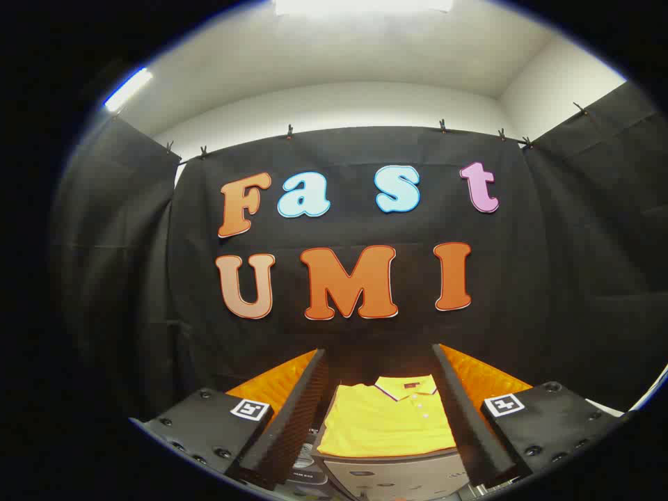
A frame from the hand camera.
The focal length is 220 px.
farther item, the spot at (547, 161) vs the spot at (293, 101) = The spot at (293, 101)
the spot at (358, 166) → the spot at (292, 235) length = 45.8 cm
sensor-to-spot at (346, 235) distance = 89.6 cm
